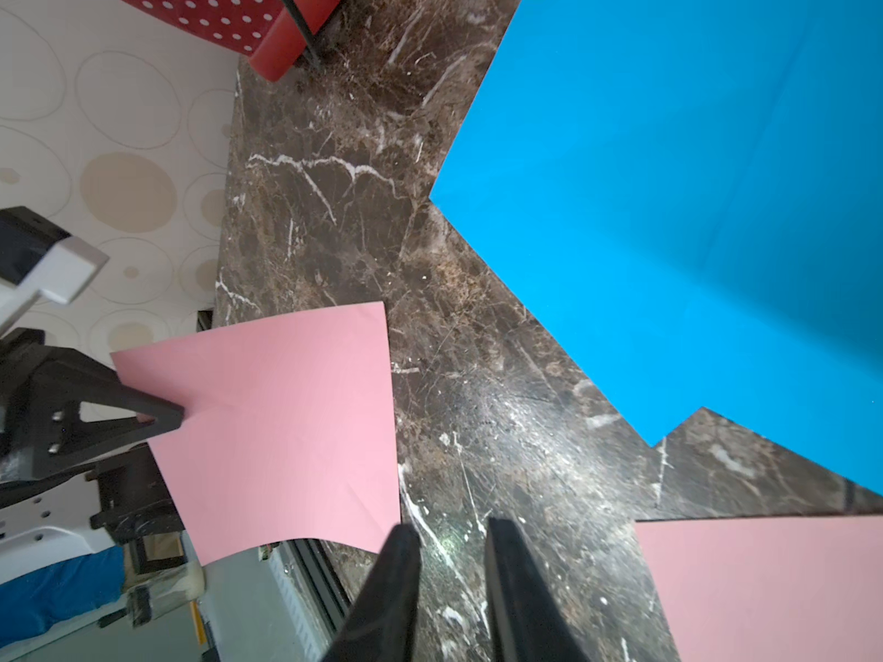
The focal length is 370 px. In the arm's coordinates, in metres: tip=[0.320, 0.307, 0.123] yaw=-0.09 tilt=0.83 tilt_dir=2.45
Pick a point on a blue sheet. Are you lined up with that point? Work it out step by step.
Blue sheet: at (713, 173)
Going straight down, the gripper lands at: (608, 439)
Error right in the picture ≈ 0.039 m
Error up in the picture ≈ 0.106 m
Picture right, in the arm's axes = (cos(yaw), sin(yaw)) = (cos(-0.09), sin(-0.09)) = (0.996, -0.090)
Picture up, in the arm's axes = (-sin(yaw), cos(yaw)) = (0.090, 0.996)
Move = error right × picture right + error up × picture up = 0.039 × (0.996, -0.090) + 0.106 × (0.090, 0.996) = (0.048, 0.102) m
Target = tip + move = (0.320, 0.307) + (0.048, 0.102) = (0.368, 0.409) m
Distance to move = √(0.048² + 0.102²) = 0.113 m
Lined up (within 0.02 m)? 0.113 ≥ 0.02, so no
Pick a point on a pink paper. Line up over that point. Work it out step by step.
Pink paper: at (278, 460)
Going straight down, the gripper lands at: (608, 439)
Error right in the picture ≈ -0.207 m
Error up in the picture ≈ -0.045 m
Picture right, in the arm's axes = (cos(yaw), sin(yaw)) = (cos(-0.09), sin(-0.09)) = (0.996, -0.090)
Picture up, in the arm's axes = (-sin(yaw), cos(yaw)) = (0.090, 0.996)
Move = error right × picture right + error up × picture up = -0.207 × (0.996, -0.090) + (-0.045) × (0.090, 0.996) = (-0.210, -0.026) m
Target = tip + move = (0.320, 0.307) + (-0.210, -0.026) = (0.110, 0.281) m
Distance to move = √((-0.210)² + (-0.026)²) = 0.212 m
Lined up to begin with (within 0.02 m)? 0.212 ≥ 0.02, so no
